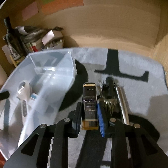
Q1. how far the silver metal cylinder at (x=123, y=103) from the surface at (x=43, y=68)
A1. Roughly 25.1 cm

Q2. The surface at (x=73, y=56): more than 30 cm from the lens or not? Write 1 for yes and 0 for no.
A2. 0

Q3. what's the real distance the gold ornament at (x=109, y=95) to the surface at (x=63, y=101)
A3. Roughly 9.9 cm

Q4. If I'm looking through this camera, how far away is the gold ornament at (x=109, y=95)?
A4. Roughly 15.4 cm

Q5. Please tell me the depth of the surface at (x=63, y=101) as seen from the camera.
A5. Roughly 17.2 cm

